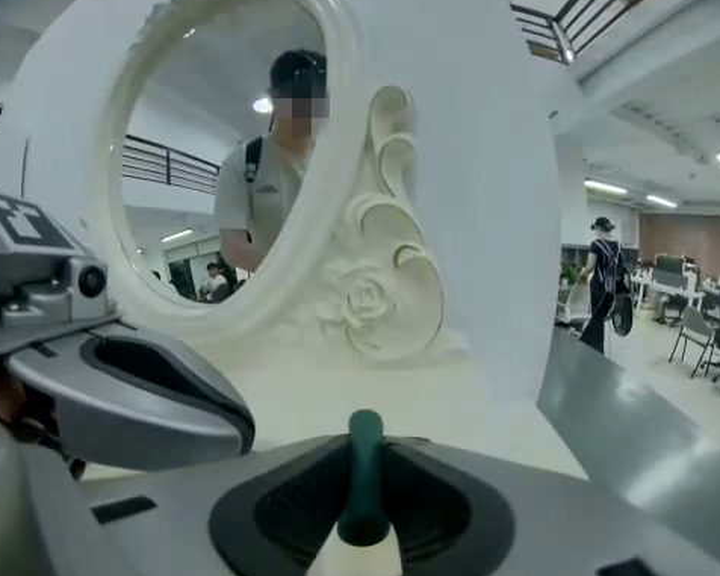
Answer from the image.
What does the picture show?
A gripper holds a slim dark green object in front of a cream vanity mirror in a large indoor room.

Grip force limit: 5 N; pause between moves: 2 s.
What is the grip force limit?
5 N

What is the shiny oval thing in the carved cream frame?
Mirror

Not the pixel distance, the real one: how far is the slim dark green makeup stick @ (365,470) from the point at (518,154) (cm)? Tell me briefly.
From the slim dark green makeup stick @ (365,470) to the point at (518,154) it is 36.1 cm.

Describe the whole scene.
A grey and black gripper holds a dark green stick-like object near a cream vanity with an oval mirror and carved scrolls and a rose. The mirror reflects a person in a light shirt with a dark strap on the shoulder. To the right, someone wearing a cap and carrying a bag stands in a bright room with desks and chairs.

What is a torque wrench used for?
Tightening bolts to a set torque

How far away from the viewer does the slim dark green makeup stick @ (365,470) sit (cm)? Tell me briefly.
The slim dark green makeup stick @ (365,470) sits 8.8 cm from the camera.

